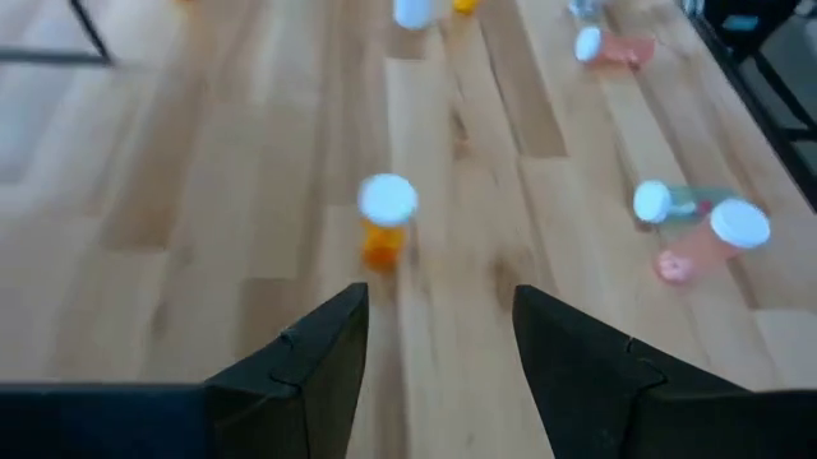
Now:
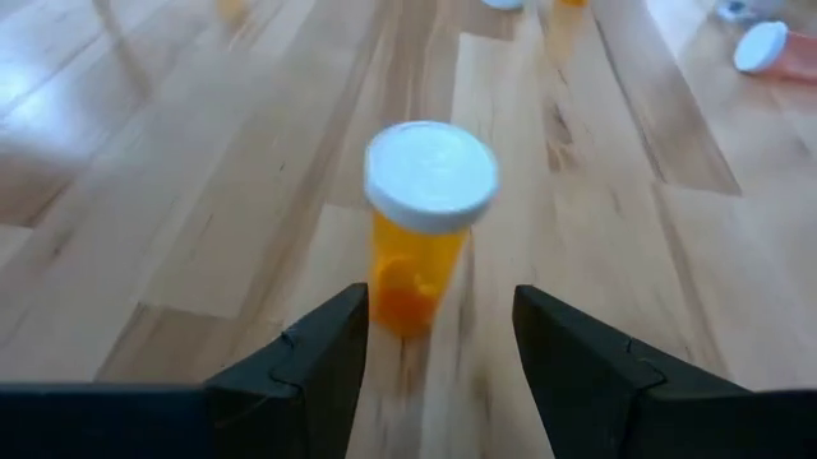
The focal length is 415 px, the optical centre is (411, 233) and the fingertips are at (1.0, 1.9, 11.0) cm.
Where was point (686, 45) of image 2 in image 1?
[545, 39]
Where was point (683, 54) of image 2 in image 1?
[542, 48]
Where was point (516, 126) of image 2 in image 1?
[432, 133]
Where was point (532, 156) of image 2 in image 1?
[443, 151]
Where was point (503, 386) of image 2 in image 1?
[437, 287]
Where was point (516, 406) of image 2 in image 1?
[446, 298]
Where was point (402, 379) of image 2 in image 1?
[387, 293]
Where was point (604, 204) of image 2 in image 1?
[486, 178]
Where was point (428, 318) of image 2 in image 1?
[394, 257]
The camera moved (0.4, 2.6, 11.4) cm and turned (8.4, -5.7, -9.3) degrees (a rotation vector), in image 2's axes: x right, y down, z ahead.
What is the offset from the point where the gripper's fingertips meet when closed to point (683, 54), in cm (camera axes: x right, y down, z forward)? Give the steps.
Match in image 1: (542, 48)
Lens distortion: small
Corrected for the turn = (542, 48) rotated by (-8.4, 5.7, 9.3) degrees = (605, 137)
Parallax in y = 137 - 54 = 83 px
Pixels from centre = 137 - 233 = -96 px
Depth = (focal length · move down - pixels from centre · move ahead) / parallax = (415 · 2.6 - (-96) · 11.4) / 83 = (1079 - (-1094.4)) / 83 = 2173.4 / 83 = 26.2 cm
Right of the camera ≈ 17.5 cm
Down from the camera ≈ -11.4 cm
Offset = (right, down, depth) - fingertips = (17.5, -11.4, 26.2) - (1.0, 1.9, 11.0) = (16.5, -13.3, 15.2) cm
Between the fingers? no
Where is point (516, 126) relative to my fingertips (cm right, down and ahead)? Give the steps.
Match in image 1: (432, 133)
Lens distortion: small
Corrected for the turn = (432, 133) rotated by (-8.4, 5.7, 9.3) degrees = (484, 203)
Parallax in y = 203 - 126 = 77 px
Pixels from centre = 203 - 233 = -30 px
Depth = (focal length · move down - pixels from centre · move ahead) / parallax = (415 · 2.6 - (-30) · 11.4) / 77 = (1079 - (-342)) / 77 = 1421 / 77 = 18.5 cm
Right of the camera = (x - centre x) · depth / focal length = (516 - 411) · 18.5 / 415 = 4.7 cm
Down from the camera = (y - centre y) · depth / focal length = (126 - 233) · 18.5 / 415 = -4.8 cm
Offset = (right, down, depth) - fingertips = (4.7, -4.8, 18.5) - (1.0, 1.9, 11.0) = (3.7, -6.7, 7.5) cm
Between the fingers? no
